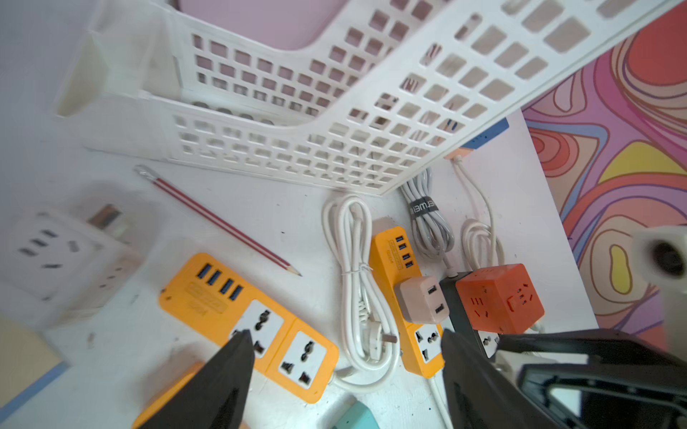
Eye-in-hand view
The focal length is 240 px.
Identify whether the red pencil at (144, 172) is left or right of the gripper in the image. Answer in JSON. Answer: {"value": "left"}
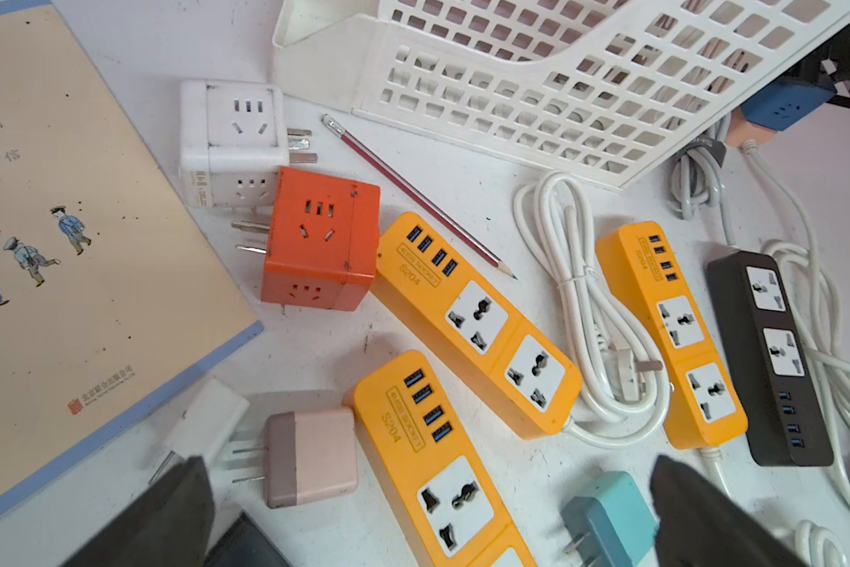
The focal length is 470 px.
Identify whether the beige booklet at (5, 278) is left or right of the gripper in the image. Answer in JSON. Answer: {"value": "left"}
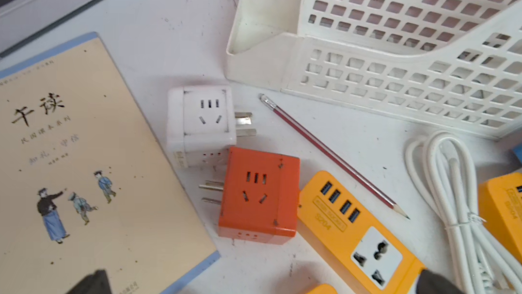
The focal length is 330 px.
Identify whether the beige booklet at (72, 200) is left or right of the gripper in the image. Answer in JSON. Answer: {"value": "left"}
